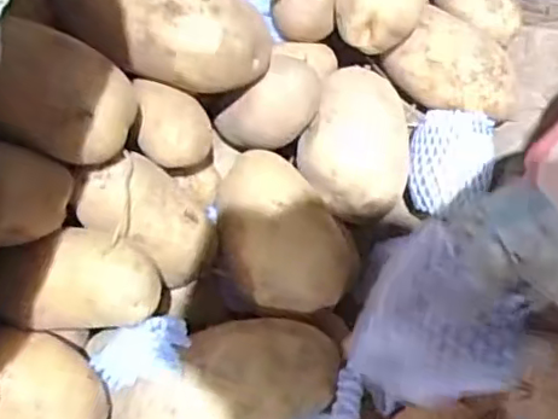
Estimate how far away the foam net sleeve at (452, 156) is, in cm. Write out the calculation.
Edges: (432, 109), (431, 215)
Real span: about 8.8 cm
Span in the image = sqrt((432 - 431)^2 + (215 - 109)^2) = 106 px
Focal length: about 700 px
Distance = focal length * real span / span in the image = 700 * 8.8 / 106 = 58.1 cm
